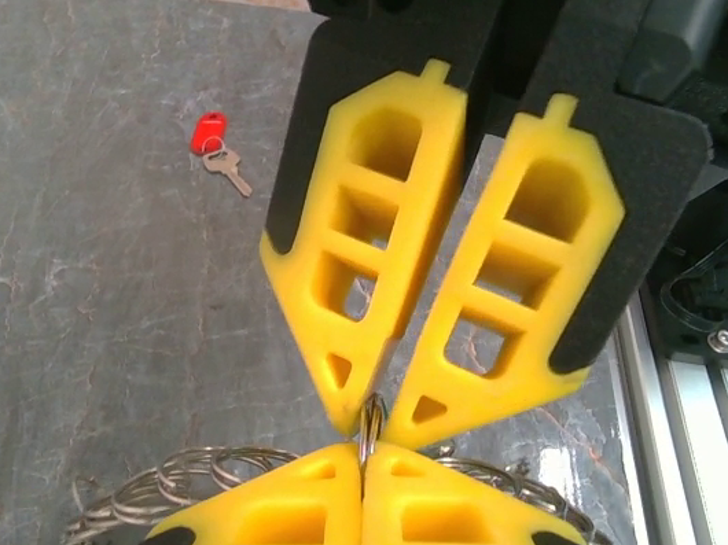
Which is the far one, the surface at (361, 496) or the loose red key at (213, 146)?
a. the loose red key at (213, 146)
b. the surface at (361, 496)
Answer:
a
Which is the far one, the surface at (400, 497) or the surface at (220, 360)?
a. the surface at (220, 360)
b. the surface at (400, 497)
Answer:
a
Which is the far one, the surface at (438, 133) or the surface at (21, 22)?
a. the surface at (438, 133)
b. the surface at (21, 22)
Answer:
b
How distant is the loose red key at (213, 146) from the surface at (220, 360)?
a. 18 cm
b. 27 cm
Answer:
a
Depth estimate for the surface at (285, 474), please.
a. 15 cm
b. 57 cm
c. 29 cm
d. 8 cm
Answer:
d
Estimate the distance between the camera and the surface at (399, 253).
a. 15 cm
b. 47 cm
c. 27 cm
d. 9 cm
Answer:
d
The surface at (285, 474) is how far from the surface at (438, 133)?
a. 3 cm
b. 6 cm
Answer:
b
